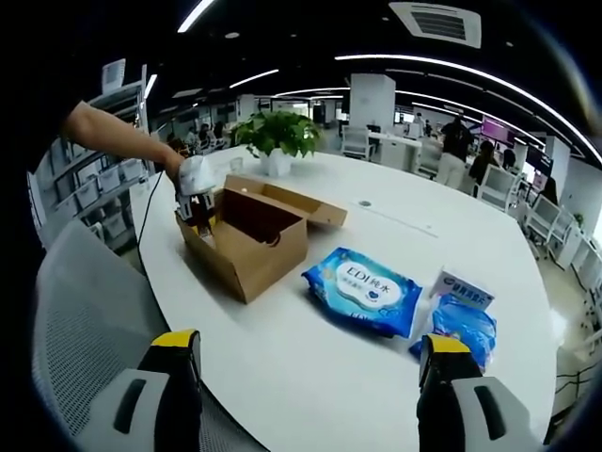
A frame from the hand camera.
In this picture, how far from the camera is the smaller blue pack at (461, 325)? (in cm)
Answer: 18.9
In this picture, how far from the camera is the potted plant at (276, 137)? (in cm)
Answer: 70.5
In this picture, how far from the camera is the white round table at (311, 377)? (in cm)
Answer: 20.9
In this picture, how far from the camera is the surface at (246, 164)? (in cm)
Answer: 106.5
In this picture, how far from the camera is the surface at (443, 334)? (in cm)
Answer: 19.4
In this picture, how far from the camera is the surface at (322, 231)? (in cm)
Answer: 47.6
